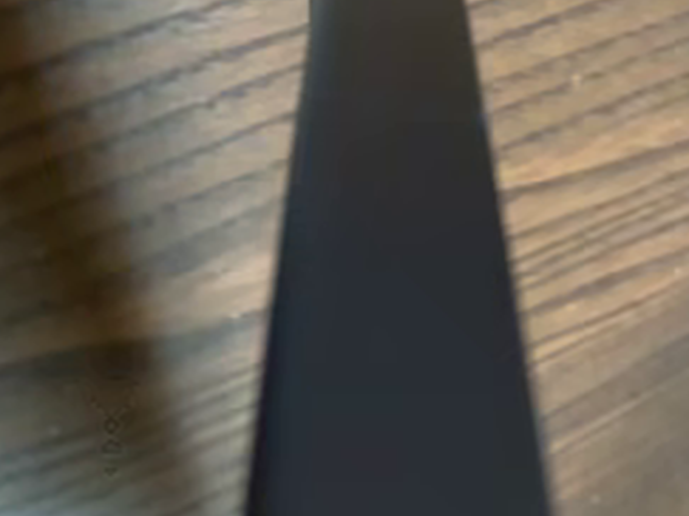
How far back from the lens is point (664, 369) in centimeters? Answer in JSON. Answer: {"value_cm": 25.6}
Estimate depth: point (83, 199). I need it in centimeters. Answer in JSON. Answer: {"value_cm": 13.8}
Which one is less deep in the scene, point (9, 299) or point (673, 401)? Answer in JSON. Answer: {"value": "point (9, 299)"}
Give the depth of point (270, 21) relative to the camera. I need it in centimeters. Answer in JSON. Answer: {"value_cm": 14.4}
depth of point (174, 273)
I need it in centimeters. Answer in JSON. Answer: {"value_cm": 15.2}
